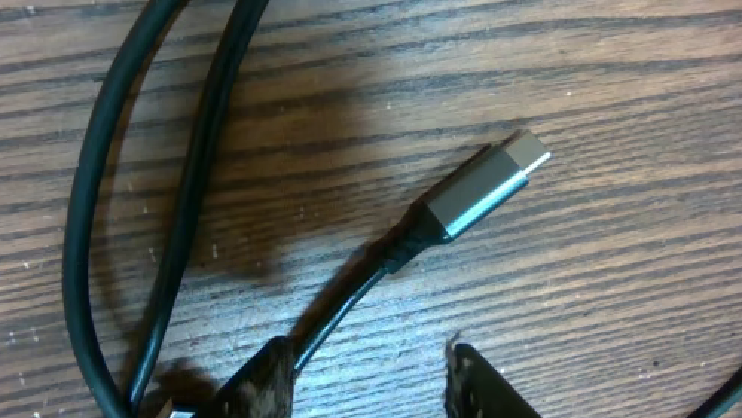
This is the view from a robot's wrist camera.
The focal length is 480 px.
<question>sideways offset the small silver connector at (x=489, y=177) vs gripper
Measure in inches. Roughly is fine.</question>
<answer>Right by 1 in.</answer>
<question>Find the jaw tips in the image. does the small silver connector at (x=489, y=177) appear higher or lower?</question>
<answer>Higher.</answer>
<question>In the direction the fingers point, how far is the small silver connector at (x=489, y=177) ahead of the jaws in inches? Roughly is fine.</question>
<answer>1 in.</answer>
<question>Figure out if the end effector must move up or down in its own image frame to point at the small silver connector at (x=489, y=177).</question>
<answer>Up.</answer>
